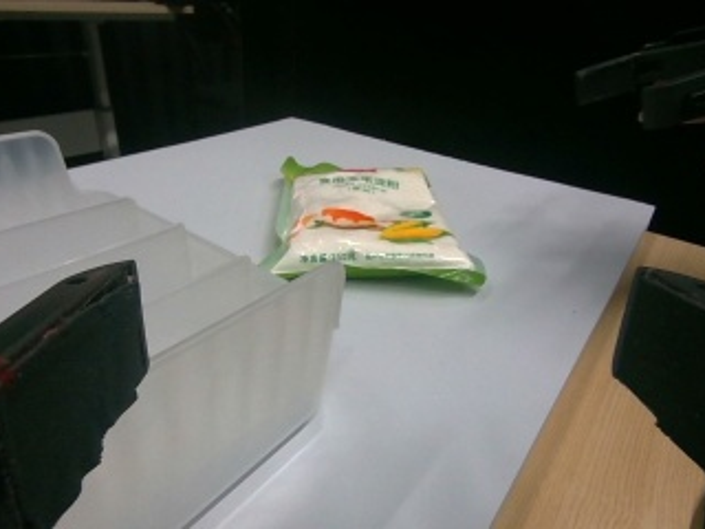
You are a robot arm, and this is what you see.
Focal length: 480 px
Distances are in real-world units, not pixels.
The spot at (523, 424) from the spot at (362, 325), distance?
0.105 metres

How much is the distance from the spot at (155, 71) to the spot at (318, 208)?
2.048 metres

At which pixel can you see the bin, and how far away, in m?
(225, 373), 0.151 metres

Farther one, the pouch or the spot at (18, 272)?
the pouch

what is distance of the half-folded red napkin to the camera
I can't see the half-folded red napkin here.

